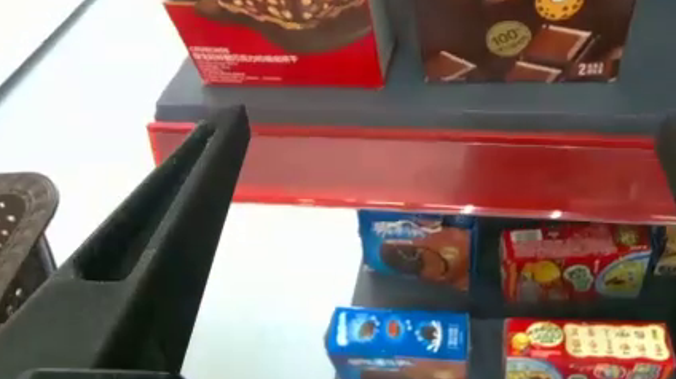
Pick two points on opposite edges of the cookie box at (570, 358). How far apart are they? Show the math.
Actual span: about 14.7 cm
Endpoints: (505, 356), (674, 362)
Span in the image = sqrt((674 - 505)^2 + (362 - 356)^2) = 169 px
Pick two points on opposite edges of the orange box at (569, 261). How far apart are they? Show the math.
Actual span: about 14.9 cm
Endpoints: (503, 264), (649, 259)
Span in the image = sqrt((649 - 503)^2 + (264 - 259)^2) = 146 px
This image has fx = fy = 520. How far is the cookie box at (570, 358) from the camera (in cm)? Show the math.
Distance from the camera = focal length * actual span / span in the image = 520 * 14.7 / 169 = 45.2 cm
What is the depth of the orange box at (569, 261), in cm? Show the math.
Distance from the camera = focal length * actual span / span in the image = 520 * 14.9 / 146 = 53.1 cm
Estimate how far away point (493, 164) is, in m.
0.235
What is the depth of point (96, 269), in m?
0.082
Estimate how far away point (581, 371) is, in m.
0.476
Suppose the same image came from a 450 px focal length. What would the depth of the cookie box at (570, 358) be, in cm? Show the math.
Distance from the camera = focal length * actual span / span in the image = 450 * 14.7 / 169 = 39.1 cm
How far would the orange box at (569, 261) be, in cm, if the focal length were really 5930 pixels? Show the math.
Distance from the camera = focal length * actual span / span in the image = 5930 * 14.9 / 146 = 605.2 cm
